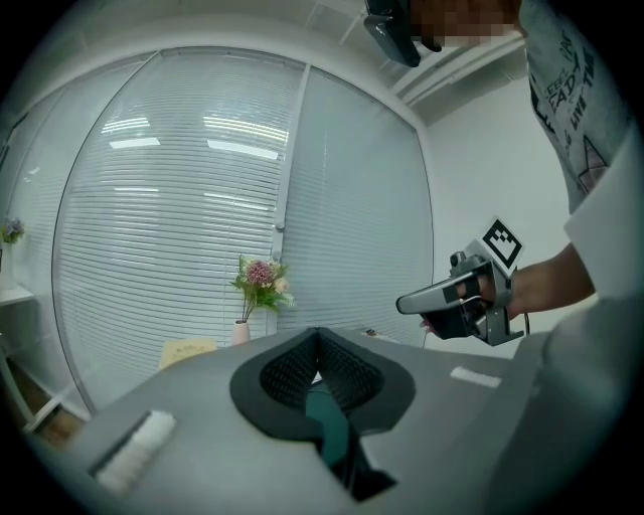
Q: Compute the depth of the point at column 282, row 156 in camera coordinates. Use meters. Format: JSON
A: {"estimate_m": 0.549}
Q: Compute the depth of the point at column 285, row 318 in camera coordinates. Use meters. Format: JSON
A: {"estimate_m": 0.536}
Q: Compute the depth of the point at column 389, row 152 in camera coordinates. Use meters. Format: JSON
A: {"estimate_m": 0.854}
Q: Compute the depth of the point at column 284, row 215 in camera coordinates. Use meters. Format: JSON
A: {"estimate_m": 0.531}
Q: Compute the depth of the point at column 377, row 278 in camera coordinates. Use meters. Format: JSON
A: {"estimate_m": 0.734}
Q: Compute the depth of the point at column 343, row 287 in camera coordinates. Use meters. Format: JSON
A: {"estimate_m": 0.646}
